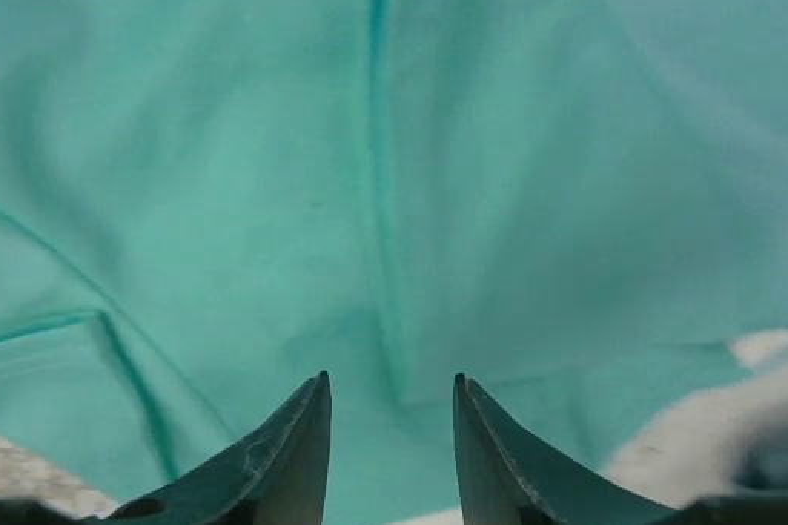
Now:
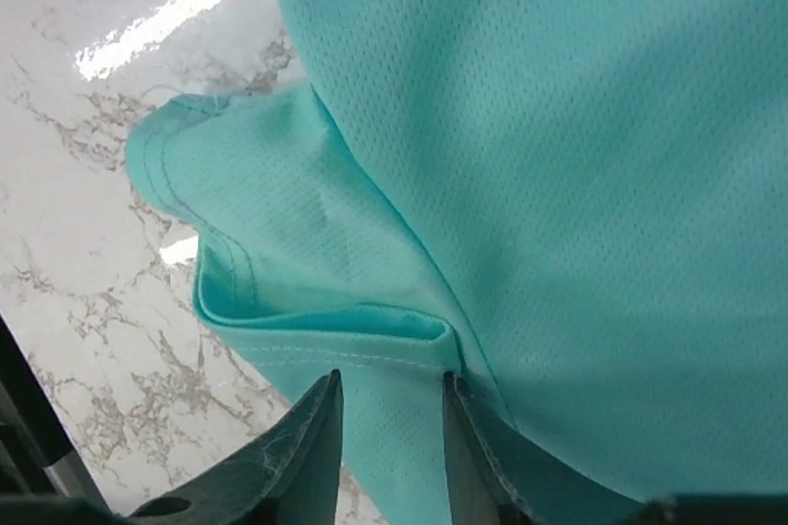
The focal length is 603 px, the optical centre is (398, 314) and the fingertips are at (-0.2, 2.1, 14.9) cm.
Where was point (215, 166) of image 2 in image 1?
out of view
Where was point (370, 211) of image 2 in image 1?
[5, 232]
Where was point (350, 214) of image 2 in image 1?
out of view
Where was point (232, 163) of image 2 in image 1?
out of view
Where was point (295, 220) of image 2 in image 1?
out of view
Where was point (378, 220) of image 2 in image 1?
[12, 238]
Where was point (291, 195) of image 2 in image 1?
out of view
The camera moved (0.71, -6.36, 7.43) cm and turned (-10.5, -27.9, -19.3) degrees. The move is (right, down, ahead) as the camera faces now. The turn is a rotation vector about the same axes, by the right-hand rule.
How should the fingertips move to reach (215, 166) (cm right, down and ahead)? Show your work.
Same point in image 1: out of view, so can't triangulate
Depth ≈ 13.6 cm
Right of the camera = (x − centre x) × depth ÷ focal length = (215 − 398) × 13.6 ÷ 603 = -4.1 cm
Down from the camera = (y − centre y) × depth ÷ focal length = (166 − 314) × 13.6 ÷ 603 = -3.3 cm
Offset = (right, down, depth) − fingertips = (-4.1, -3.3, 13.6) − (-0.2, 2.1, 14.9) = (-3.9, -5.4, -1.3) cm
Is that point where the fingertips would close? no
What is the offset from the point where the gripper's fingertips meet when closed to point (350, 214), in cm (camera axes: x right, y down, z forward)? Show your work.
Same point in image 1: out of view, so can't triangulate
Depth ≈ 13.2 cm
Right of the camera = (x − centre x) × depth ÷ focal length = (350 − 398) × 13.2 ÷ 603 = -1.1 cm
Down from the camera = (y − centre y) × depth ÷ focal length = (214 − 314) × 13.2 ÷ 603 = -2.2 cm
Offset = (right, down, depth) − fingertips = (-1.1, -2.2, 13.2) − (-0.2, 2.1, 14.9) = (-0.9, -4.3, -1.7) cm
Is that point where the fingertips would close? no
